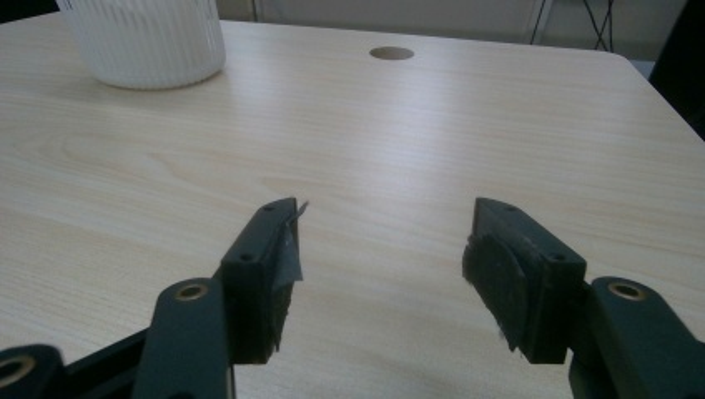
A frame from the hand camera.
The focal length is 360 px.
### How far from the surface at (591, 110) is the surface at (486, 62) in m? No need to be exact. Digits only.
0.12

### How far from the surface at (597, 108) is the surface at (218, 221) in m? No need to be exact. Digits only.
0.30

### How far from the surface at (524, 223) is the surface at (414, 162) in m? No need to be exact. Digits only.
0.15

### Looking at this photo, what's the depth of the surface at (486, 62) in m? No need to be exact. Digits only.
0.38

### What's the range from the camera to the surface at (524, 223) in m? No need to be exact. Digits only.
0.08

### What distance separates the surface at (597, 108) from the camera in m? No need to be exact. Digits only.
0.29

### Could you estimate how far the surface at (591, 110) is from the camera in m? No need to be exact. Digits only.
0.29

